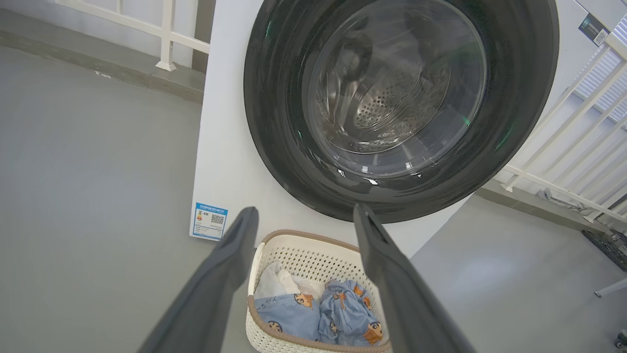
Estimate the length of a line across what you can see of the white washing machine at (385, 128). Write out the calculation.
True size ≈ 55.1 cm
Edges: (200, 128), (531, 128)
Apparent size = 531 - 200 = 331 px
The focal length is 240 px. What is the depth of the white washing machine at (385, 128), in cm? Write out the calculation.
Depth = focal length · true size / apparent size = 240 · 55.1 / 331 = 40.0 cm
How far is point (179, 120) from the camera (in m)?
0.952
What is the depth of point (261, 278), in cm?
51.3
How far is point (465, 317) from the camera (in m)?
0.686
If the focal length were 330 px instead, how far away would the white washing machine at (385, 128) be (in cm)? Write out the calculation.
Depth = focal length · true size / apparent size = 330 · 55.1 / 331 = 54.9 cm
